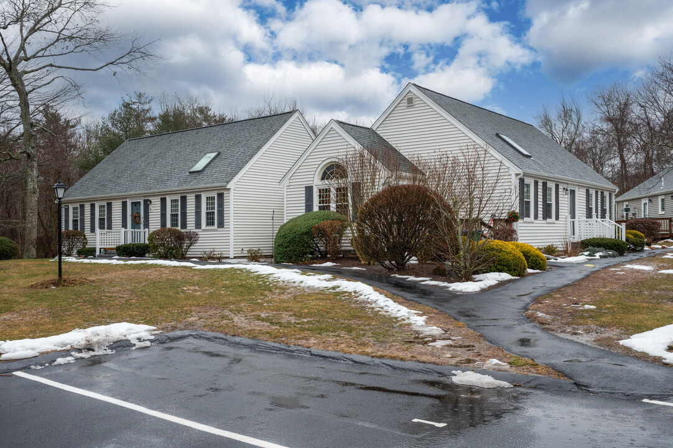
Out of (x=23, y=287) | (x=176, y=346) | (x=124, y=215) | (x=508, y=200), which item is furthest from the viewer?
(x=124, y=215)

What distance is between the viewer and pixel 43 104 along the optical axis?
27.7 metres

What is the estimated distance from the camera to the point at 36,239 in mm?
28578

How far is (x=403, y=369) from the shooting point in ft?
21.2

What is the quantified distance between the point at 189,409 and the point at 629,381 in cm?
450

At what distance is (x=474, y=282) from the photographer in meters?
13.8

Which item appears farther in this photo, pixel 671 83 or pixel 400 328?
pixel 671 83

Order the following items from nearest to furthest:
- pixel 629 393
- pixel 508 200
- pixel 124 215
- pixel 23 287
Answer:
1. pixel 629 393
2. pixel 23 287
3. pixel 508 200
4. pixel 124 215

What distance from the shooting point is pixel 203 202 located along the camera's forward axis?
82.1ft

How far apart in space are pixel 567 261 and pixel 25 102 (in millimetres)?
26091

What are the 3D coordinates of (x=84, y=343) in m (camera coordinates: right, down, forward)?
(-3.60, 1.71, 7.83)

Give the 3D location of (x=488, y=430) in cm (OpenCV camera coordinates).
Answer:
(122, 166, 439)

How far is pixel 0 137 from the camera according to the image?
27.3m

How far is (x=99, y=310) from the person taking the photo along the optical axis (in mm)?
10883

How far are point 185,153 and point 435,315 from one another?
22034 millimetres

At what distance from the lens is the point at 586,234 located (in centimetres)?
2558

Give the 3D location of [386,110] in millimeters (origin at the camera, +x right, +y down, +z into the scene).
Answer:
(2273, -5153, 24891)

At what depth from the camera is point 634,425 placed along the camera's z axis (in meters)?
4.48

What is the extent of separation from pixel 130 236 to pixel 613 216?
27.2 m

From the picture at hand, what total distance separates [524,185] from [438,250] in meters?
7.87

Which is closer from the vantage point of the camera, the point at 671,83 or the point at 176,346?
the point at 176,346

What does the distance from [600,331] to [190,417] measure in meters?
6.44
